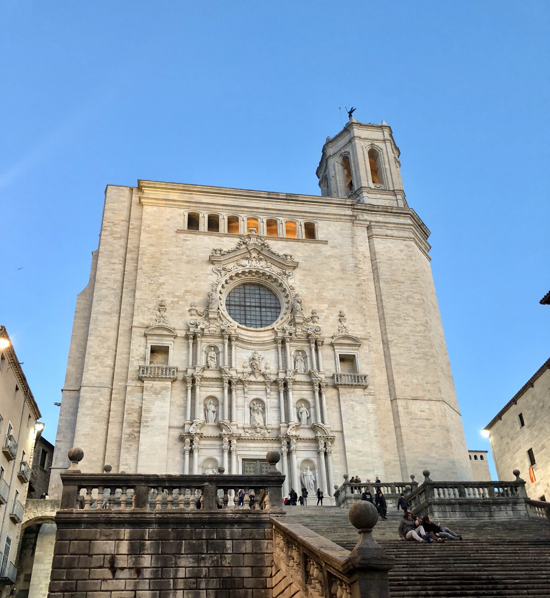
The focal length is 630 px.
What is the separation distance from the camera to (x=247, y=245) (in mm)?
27578

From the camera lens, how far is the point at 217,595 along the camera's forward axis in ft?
34.3

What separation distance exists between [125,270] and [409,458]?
45.0 ft

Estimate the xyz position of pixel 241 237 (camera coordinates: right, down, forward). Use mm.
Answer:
(-1480, -2754, 27938)

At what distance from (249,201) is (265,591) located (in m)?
21.2

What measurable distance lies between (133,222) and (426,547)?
2057 cm

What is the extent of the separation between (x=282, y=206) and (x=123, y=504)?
20.5 m

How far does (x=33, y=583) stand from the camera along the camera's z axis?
67.3 feet

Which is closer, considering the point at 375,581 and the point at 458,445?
the point at 375,581

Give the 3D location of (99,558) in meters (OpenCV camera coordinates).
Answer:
(-2.96, 4.39, 10.58)

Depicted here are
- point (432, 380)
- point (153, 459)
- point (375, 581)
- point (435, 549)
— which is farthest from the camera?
point (432, 380)

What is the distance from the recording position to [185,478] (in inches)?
458

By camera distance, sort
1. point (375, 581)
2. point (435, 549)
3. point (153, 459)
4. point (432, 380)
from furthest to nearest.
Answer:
point (432, 380) → point (153, 459) → point (435, 549) → point (375, 581)

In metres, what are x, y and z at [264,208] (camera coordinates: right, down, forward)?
(-0.50, -4.28, 29.48)

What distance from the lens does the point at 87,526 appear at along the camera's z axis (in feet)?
35.5

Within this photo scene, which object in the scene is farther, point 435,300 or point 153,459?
point 435,300

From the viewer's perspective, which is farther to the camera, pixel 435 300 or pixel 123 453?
pixel 435 300

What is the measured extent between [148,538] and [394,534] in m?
5.59

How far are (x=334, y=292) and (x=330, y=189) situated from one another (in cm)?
937

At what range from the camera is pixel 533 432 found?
28.1 metres

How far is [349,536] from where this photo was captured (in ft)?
40.6

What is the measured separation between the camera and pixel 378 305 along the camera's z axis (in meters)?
27.9

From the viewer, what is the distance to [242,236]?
91.7ft
